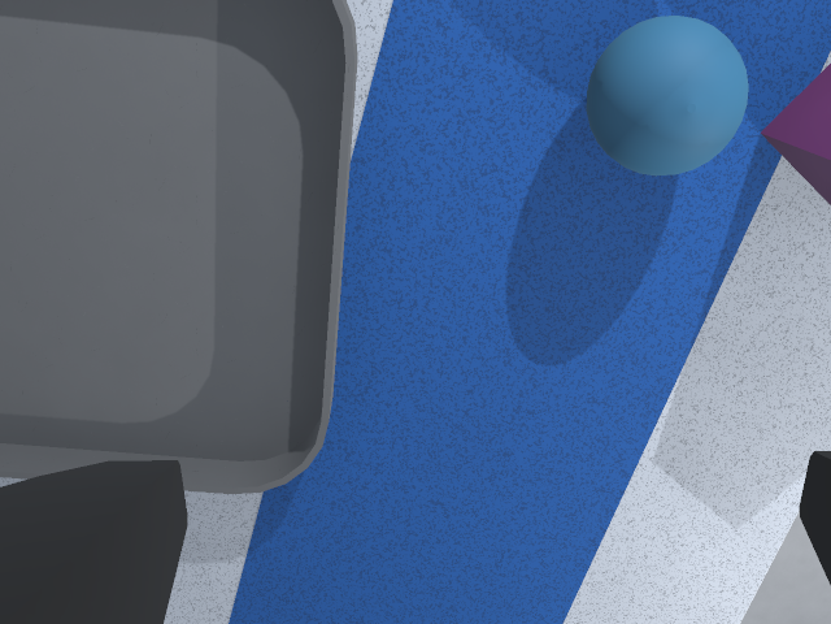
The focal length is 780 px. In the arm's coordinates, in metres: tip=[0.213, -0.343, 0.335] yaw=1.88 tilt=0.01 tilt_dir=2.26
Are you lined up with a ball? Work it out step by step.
Ball: pixel (666, 95)
Going straight down, the gripper lands at: (422, 122)
Offset right in the picture ≈ 0.094 m
Offset up in the picture ≈ 0.019 m
Picture right, in the arm's axes = (cos(yaw), sin(yaw)) = (cos(1.88), sin(1.88)) = (-0.304, 0.953)
Picture up, in the arm's axes = (-sin(yaw), cos(yaw)) = (-0.953, -0.304)
Move = offset right · picture right + offset up · picture up = 0.094 · (-0.304, 0.953) + 0.019 · (-0.953, -0.304) = (-0.047, 0.084) m
New position = tip + move = (0.213, -0.343) + (-0.047, 0.084) = (0.166, -0.259) m
Distance to move = √((-0.047)² + 0.084²) = 0.096 m
Lined up (within 0.02 m)? 0.096 ≥ 0.02, so no
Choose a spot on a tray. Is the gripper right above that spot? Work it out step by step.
Tray: pixel (172, 233)
Going straight down, the gripper lands at: (422, 122)
Offset right in the picture ≈ -0.125 m
Offset up in the picture ≈ -0.052 m
Picture right, in the arm's axes = (cos(yaw), sin(yaw)) = (cos(1.88), sin(1.88)) = (-0.304, 0.953)
Picture up, in the arm's axes = (-sin(yaw), cos(yaw)) = (-0.953, -0.304)
Move = offset right · picture right + offset up · picture up = -0.125 · (-0.304, 0.953) + (-0.052) · (-0.953, -0.304) = (0.088, -0.103) m
New position = tip + move = (0.213, -0.343) + (0.088, -0.103) = (0.301, -0.446) m
Distance to move = √(0.088² + (-0.103)²) = 0.135 m
Lined up (within 0.02 m)? 0.135 ≥ 0.02, so no
